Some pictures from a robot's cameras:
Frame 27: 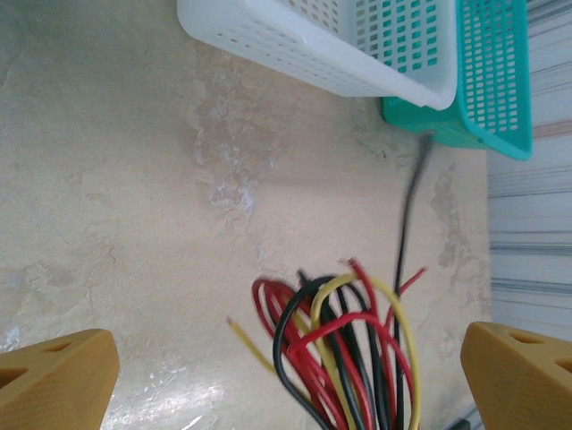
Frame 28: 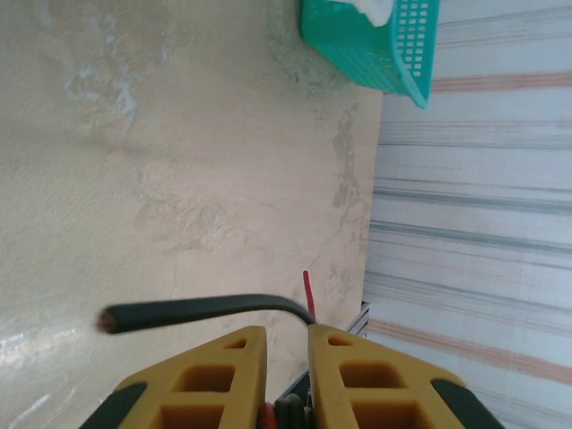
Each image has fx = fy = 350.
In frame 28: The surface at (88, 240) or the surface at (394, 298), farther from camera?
The surface at (394, 298).
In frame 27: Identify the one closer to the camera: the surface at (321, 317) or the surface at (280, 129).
The surface at (321, 317).
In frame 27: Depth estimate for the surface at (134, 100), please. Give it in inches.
Roughly 9.0 in.
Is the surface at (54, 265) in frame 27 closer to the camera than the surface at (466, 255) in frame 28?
Yes.
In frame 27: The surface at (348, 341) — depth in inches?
Roughly 5.1 in.
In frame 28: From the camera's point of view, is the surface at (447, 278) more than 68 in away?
No.
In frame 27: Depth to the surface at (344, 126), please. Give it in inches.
Roughly 14.8 in.
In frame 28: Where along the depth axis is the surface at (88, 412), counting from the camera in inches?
Roughly 7.9 in.
